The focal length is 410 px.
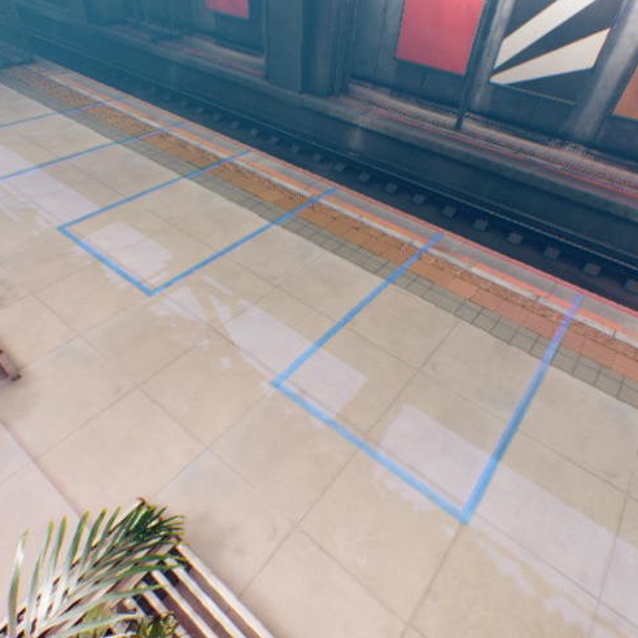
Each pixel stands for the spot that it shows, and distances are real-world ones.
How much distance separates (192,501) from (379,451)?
7.94 feet

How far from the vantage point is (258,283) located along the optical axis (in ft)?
25.5

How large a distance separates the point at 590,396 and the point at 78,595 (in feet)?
22.7

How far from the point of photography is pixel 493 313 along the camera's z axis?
7650 mm

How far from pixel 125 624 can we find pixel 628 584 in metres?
5.17

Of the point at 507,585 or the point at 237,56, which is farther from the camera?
the point at 237,56

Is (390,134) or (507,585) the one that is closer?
(507,585)

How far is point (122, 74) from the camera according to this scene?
63.3 feet

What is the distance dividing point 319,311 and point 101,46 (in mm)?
22270

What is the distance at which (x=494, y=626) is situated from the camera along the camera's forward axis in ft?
13.8

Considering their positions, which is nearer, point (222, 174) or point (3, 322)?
point (3, 322)

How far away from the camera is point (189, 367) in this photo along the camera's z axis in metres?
6.28

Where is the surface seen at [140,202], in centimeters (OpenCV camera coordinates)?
(-409, -265, 950)

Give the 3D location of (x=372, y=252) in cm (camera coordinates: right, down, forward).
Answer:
(112, -139, 875)

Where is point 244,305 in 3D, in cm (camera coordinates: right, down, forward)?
(-132, -23, 733)

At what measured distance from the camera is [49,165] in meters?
10.5

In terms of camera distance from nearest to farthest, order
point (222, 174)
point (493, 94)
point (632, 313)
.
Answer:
point (632, 313) → point (222, 174) → point (493, 94)

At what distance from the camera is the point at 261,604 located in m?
4.20

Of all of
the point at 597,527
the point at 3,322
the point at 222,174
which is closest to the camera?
the point at 597,527

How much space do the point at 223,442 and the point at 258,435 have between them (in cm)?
47

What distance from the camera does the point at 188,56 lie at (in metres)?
18.3

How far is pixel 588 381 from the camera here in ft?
21.8

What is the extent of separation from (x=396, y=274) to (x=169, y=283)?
4345mm
